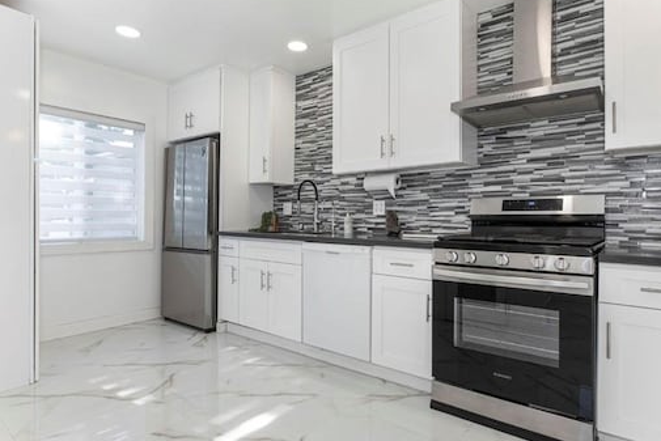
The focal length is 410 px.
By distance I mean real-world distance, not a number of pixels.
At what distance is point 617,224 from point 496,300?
85 cm

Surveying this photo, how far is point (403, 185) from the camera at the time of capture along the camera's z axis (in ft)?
10.2

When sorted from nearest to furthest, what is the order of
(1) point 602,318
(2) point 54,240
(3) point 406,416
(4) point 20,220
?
(1) point 602,318 < (3) point 406,416 < (4) point 20,220 < (2) point 54,240

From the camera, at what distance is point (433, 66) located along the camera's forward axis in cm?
261

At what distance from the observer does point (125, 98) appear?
4028 mm

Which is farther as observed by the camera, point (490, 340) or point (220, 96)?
point (220, 96)

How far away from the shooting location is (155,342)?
3512 mm

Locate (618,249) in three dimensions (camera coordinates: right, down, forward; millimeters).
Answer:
(1527, 152, 2079)

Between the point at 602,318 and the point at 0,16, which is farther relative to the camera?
the point at 0,16

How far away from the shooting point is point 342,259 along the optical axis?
279 cm

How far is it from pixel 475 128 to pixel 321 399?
1971 mm

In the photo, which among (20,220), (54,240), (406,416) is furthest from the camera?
(54,240)

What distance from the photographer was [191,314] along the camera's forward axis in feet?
12.8

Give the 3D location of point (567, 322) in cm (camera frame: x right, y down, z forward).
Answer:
(107, 46, 179)

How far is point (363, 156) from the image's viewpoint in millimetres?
3015

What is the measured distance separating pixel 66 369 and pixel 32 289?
0.63 m

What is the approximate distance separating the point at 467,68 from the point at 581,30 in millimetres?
658

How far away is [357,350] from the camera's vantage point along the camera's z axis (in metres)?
2.71

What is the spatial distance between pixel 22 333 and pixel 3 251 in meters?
0.52

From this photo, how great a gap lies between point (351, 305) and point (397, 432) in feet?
2.94

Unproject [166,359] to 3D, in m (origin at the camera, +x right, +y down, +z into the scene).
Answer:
(-1.19, 1.02, 3.09)

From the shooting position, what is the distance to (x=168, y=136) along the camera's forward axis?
434 centimetres

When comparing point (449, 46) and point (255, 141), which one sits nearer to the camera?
point (449, 46)
